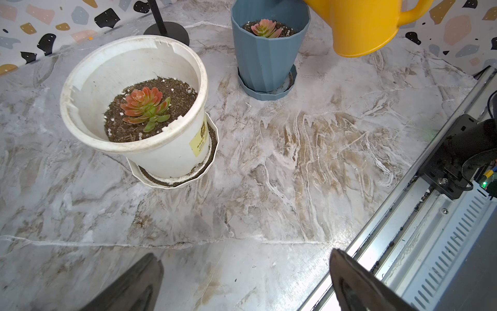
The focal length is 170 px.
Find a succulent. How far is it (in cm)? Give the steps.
Pixel: (142, 107)
Opposite edges: (136, 124), (158, 90)
Span in the image = √((158 − 136)² + (124 − 90)²) = 40 px
Real span ≈ 5.3 cm
Distance = focal length × real span / span in the image = 170 × 5.3 / 40 = 22.5 cm
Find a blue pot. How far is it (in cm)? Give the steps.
Pixel: (266, 56)
Opposite edges: (234, 46), (300, 46)
Span in the image = 300 − 234 = 66 px
Real span ≈ 11.3 cm
Distance = focal length × real span / span in the image = 170 × 11.3 / 66 = 29.1 cm
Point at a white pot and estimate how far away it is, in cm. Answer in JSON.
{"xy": [130, 61], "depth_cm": 24.7}
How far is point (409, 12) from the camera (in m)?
0.241
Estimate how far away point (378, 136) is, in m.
0.359
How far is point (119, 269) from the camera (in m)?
0.257
